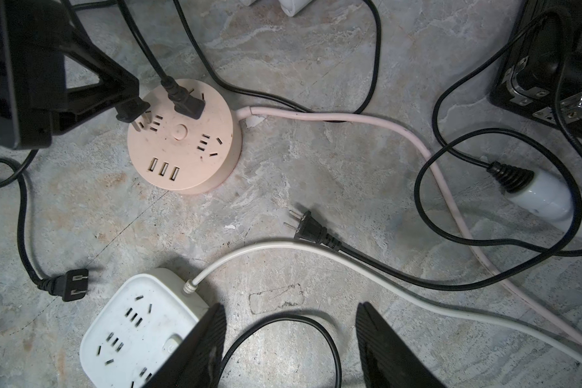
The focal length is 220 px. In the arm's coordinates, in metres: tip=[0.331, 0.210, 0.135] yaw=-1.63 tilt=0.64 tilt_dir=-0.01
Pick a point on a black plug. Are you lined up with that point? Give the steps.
Black plug: pixel (66, 286)
Going straight down, the gripper lands at: (292, 268)
Error right in the picture: about -0.219 m
Error up in the picture: about -0.016 m
Picture right, in the arm's axes = (cos(yaw), sin(yaw)) = (cos(-1.63), sin(-1.63)) = (-0.059, -0.998)
Picture up, in the arm's axes = (-sin(yaw), cos(yaw)) = (0.998, -0.059)
Move = error right * picture right + error up * picture up = -0.219 * (-0.059, -0.998) + (-0.016) * (0.998, -0.059) = (-0.003, 0.220) m
Goal = tip + move = (0.331, 0.210) + (-0.003, 0.220) = (0.328, 0.430) m
Distance to move = sqrt((-0.003)^2 + 0.220^2) = 0.220 m
Lined up (within 0.02 m)? 0.220 >= 0.02, so no
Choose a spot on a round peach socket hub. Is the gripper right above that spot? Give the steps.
Round peach socket hub: pixel (185, 152)
Going straight down, the gripper lands at: (292, 268)
Error right in the picture: about -0.104 m
Error up in the picture: about 0.105 m
Picture right, in the arm's axes = (cos(yaw), sin(yaw)) = (cos(-1.63), sin(-1.63)) = (-0.059, -0.998)
Picture up, in the arm's axes = (-sin(yaw), cos(yaw)) = (0.998, -0.059)
Move = error right * picture right + error up * picture up = -0.104 * (-0.059, -0.998) + 0.105 * (0.998, -0.059) = (0.111, 0.098) m
Goal = tip + move = (0.331, 0.210) + (0.111, 0.098) = (0.442, 0.308) m
Distance to move = sqrt(0.111^2 + 0.098^2) = 0.148 m
Lined up (within 0.02 m)? 0.148 >= 0.02, so no
